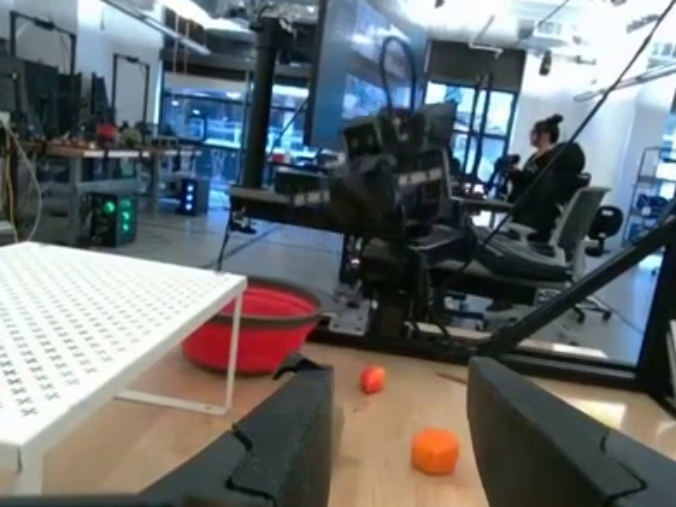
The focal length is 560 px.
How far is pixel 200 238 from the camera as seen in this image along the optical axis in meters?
5.26

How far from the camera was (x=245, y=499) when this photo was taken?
56 mm

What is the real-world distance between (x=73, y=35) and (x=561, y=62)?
4.45 m

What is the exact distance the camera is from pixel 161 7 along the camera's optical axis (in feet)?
18.00

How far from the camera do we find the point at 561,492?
6.7 cm

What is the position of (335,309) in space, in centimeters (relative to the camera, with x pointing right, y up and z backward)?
(-0.4, -8.8, -86.7)

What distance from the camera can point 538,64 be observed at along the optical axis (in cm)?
496.5

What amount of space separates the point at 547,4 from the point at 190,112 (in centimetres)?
337.9

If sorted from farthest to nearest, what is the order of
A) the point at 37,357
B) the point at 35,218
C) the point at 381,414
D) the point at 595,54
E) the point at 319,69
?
the point at 595,54 > the point at 35,218 > the point at 319,69 > the point at 381,414 > the point at 37,357

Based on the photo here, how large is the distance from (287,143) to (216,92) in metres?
4.53

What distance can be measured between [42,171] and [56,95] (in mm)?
658

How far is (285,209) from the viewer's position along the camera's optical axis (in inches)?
50.58

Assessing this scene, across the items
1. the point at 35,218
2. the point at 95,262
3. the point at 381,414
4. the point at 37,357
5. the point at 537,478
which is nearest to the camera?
the point at 537,478

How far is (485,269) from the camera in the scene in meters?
1.15

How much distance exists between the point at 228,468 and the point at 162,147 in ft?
18.58

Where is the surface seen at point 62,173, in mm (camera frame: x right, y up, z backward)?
(-2324, 673, -4768)

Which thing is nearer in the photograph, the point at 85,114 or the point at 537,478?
the point at 537,478

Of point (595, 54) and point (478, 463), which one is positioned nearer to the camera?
point (478, 463)

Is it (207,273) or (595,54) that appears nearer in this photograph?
(207,273)

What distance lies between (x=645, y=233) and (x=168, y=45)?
220.37 inches

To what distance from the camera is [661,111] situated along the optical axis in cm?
464.1

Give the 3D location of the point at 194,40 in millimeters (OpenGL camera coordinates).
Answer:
(-1401, 2069, -5546)

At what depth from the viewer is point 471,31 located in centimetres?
496.9
